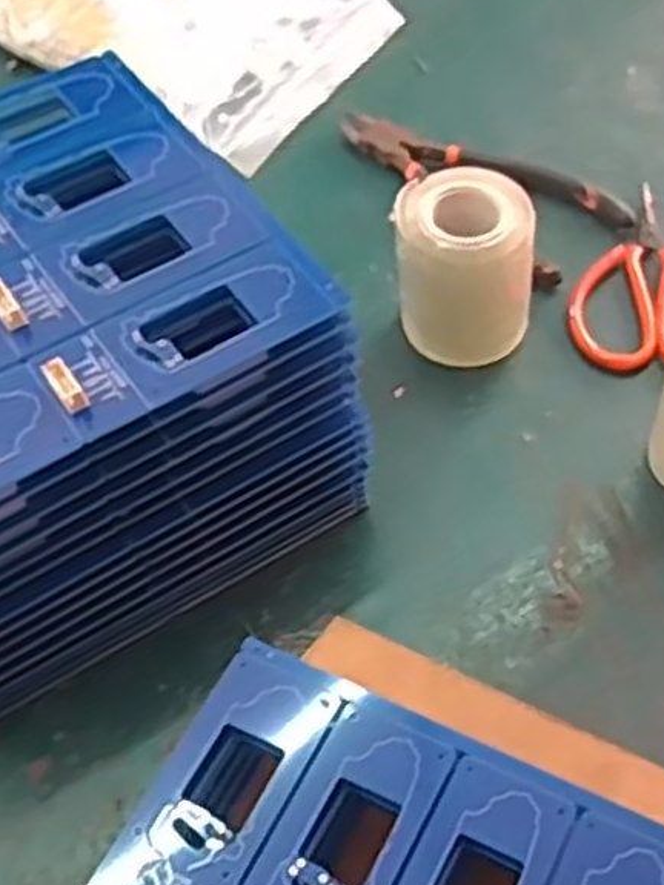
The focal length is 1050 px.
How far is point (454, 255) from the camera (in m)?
0.43
